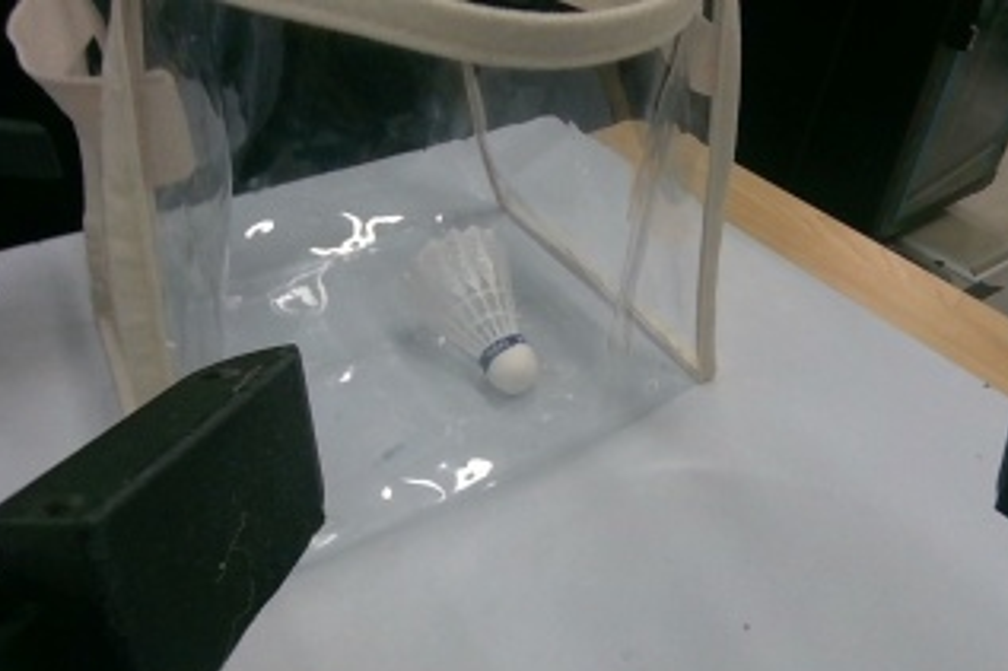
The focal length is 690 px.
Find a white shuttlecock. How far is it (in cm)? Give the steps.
Location: (478, 313)
Opposite edges: (441, 327), (513, 303)
Span in pixels = √((513 - 441)² + (327 - 303)²) = 76 px
Physical span ≈ 3.8 cm
Distance = focal length × physical span / span in pixels = 690 × 3.8 / 76 = 34.5 cm
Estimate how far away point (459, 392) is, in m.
0.343
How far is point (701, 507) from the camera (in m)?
0.301
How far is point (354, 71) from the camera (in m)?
0.388
